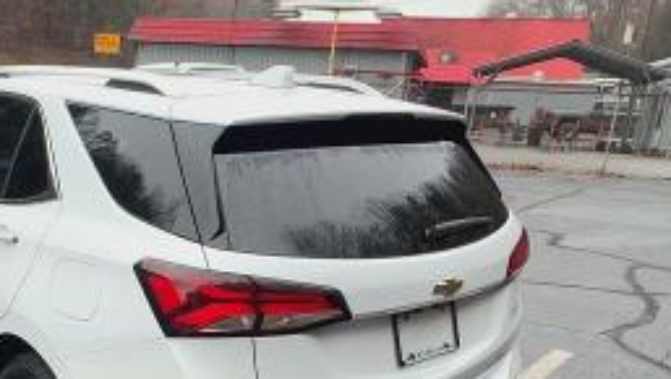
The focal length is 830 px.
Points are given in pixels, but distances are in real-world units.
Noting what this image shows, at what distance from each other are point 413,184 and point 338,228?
1.62 feet

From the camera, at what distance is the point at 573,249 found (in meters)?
10.2

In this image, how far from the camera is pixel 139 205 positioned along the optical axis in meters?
2.51

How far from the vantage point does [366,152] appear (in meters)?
2.93

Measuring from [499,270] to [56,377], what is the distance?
1.62 m

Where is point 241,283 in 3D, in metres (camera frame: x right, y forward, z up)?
(-0.26, 2.27, -0.26)

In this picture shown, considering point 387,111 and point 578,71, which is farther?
point 578,71

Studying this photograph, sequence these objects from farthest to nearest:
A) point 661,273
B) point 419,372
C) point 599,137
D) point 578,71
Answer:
point 578,71 → point 599,137 → point 661,273 → point 419,372

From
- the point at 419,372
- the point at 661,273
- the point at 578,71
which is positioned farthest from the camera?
the point at 578,71

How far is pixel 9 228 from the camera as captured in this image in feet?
9.48

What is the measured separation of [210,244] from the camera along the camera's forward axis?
2.33 metres

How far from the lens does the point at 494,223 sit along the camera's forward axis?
10.8 ft

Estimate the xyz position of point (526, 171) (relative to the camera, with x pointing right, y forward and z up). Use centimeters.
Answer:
(447, 2200, 34)

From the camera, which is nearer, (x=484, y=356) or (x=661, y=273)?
(x=484, y=356)

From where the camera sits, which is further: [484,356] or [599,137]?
[599,137]

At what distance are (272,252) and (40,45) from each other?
232ft

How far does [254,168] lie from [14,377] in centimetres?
117

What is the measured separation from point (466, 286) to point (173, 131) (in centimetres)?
109

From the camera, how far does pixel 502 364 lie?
3.28m

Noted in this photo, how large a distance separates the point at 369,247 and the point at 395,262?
0.32 ft

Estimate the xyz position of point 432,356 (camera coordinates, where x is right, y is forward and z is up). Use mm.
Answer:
(306, 2792, -550)

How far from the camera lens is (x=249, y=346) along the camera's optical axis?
228cm

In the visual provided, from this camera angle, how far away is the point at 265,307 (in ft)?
7.52
